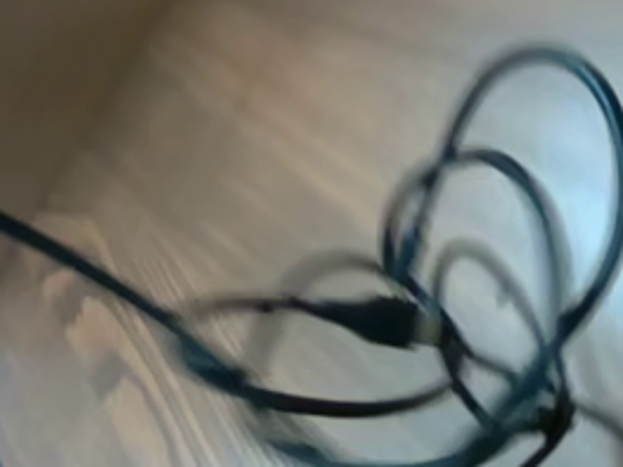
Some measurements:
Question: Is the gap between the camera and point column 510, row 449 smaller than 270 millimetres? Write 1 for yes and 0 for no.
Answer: 0

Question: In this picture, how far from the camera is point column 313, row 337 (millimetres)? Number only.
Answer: 561

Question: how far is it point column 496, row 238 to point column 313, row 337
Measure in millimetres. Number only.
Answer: 159

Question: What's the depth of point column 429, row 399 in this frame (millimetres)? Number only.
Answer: 468

